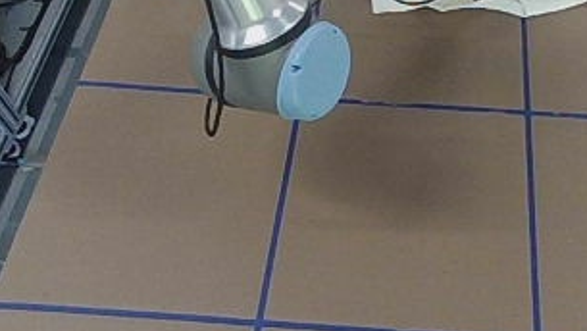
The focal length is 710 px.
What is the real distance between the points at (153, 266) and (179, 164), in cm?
18.1
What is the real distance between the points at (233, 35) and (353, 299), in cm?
45.5
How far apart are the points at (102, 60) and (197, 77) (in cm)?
52.3
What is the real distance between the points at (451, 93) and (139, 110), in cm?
54.5
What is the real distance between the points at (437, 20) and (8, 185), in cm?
148.8
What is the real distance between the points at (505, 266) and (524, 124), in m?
0.27
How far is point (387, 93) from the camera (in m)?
1.26
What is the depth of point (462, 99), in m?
1.25
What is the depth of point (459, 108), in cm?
124.1
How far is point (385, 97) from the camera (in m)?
1.25
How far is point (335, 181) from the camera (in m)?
1.16
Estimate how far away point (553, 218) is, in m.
1.12
